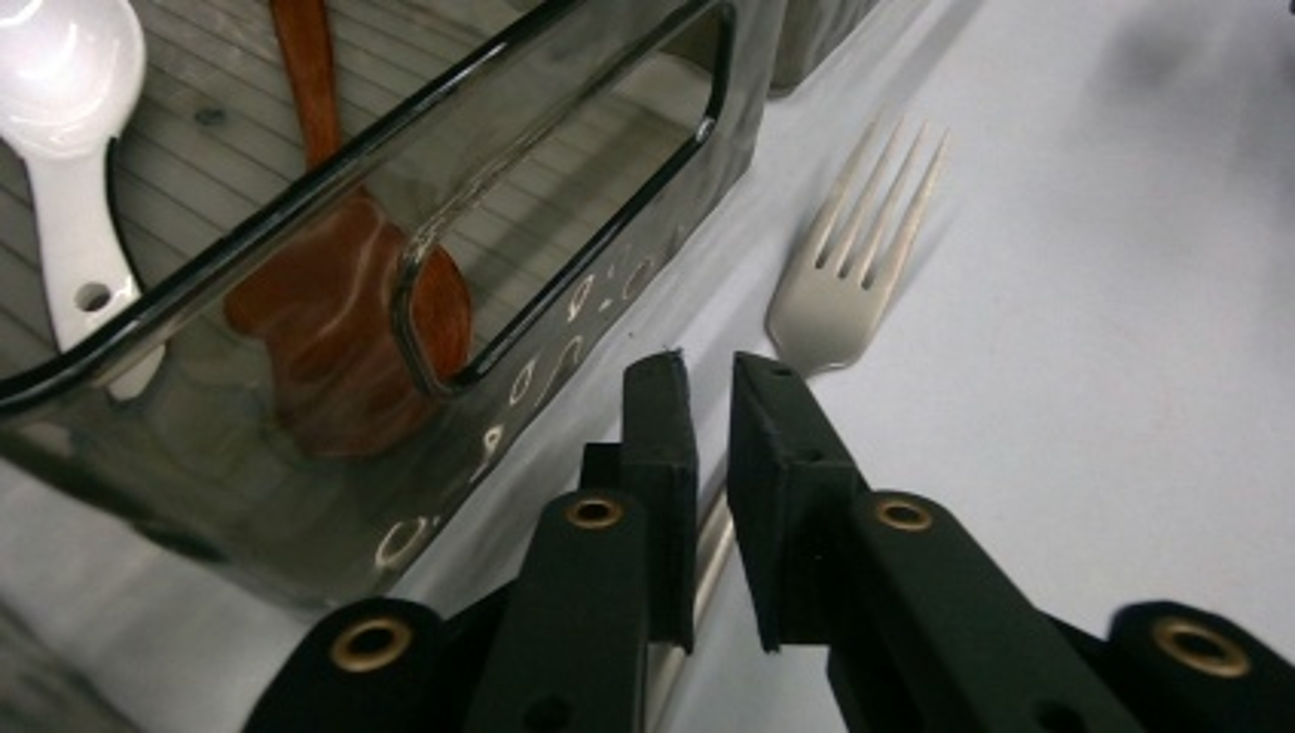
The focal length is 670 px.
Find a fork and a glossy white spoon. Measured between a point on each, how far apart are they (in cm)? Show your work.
Fork: pixel (835, 294), depth ≈ 15.5 cm
Glossy white spoon: pixel (68, 38), depth ≈ 16.6 cm
Gap across the image ≈ 20.1 cm
Depth gap = 16.6 - 15.5 = 1.1 cm
Straight-line distance = √(gap across the image² + depth gap²) = √(20.1² + 1.1²) = 20.1 cm
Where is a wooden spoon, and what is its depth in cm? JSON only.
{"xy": [313, 300], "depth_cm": 6.6}
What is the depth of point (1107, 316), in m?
0.157
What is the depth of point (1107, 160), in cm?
18.9
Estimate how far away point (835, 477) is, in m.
0.073
